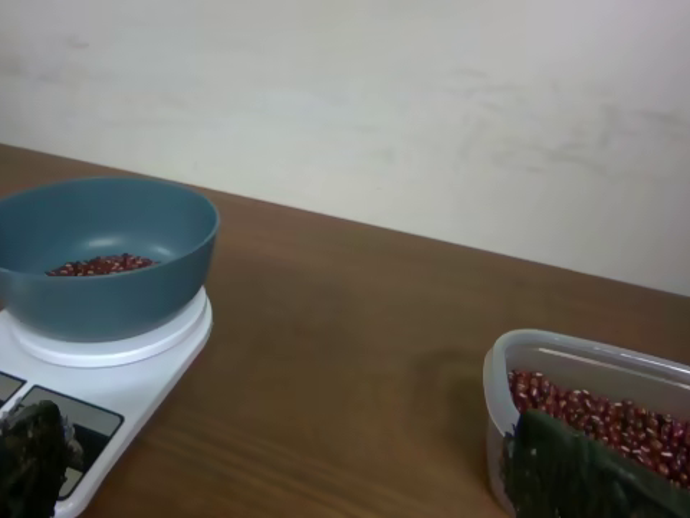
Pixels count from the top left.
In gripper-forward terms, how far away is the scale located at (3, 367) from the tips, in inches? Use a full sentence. Measured along the approach axis, the fingertips are short of the scale located at (3, 367) by 6.9 in.
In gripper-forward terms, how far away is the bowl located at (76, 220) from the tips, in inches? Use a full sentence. Measured along the approach axis, the fingertips are short of the bowl located at (76, 220) by 11.8 in.
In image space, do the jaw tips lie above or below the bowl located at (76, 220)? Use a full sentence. In the image, the jaw tips are below the bowl located at (76, 220).
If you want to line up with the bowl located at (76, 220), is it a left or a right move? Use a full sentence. To line up with the bowl located at (76, 220), the gripper must shift left.
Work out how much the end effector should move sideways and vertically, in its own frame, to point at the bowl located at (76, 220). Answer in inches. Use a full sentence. Aligning the claw with the bowl located at (76, 220) in the tool frame takes 7.3 in left and 2.5 in down.
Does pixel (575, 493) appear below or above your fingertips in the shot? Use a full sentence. In the shot, pixel (575, 493) is below the fingertips.
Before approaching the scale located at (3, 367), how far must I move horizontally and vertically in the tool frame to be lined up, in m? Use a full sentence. To line the gripper up with the scale located at (3, 367) in its own frame, it should move 0.193 m left and 0.122 m down.
